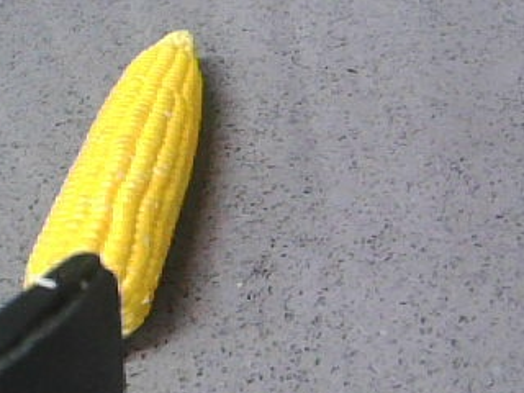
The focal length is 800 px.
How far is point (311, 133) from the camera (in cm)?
40.0
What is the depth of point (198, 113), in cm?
39.0
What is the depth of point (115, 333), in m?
0.11
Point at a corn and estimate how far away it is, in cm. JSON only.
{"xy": [117, 205], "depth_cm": 30.9}
